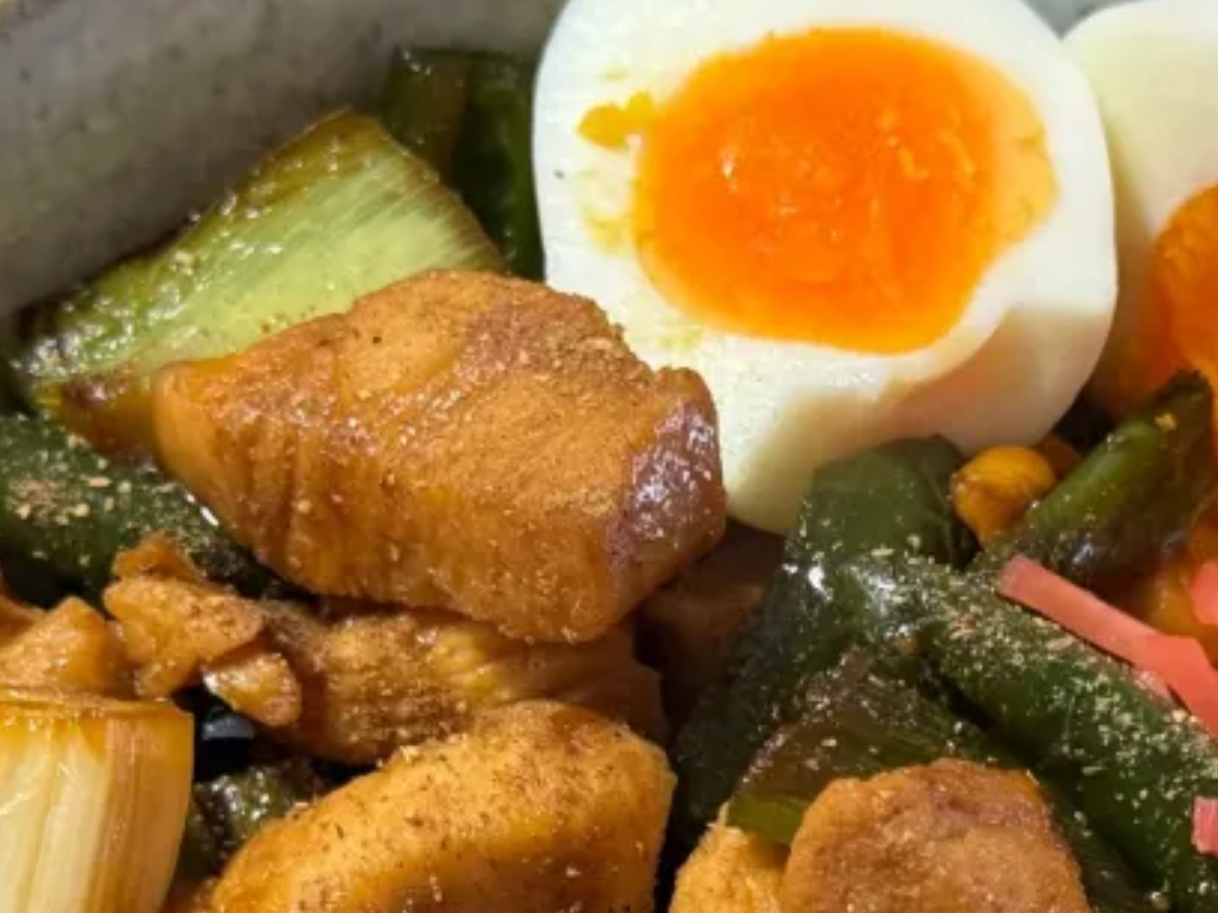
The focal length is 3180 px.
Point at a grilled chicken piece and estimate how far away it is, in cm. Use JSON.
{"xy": [455, 455], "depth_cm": 22.9}
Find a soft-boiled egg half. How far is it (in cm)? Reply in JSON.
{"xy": [828, 180], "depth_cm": 25.8}
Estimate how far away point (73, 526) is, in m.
0.246
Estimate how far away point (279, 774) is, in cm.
24.4
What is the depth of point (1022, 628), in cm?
24.0
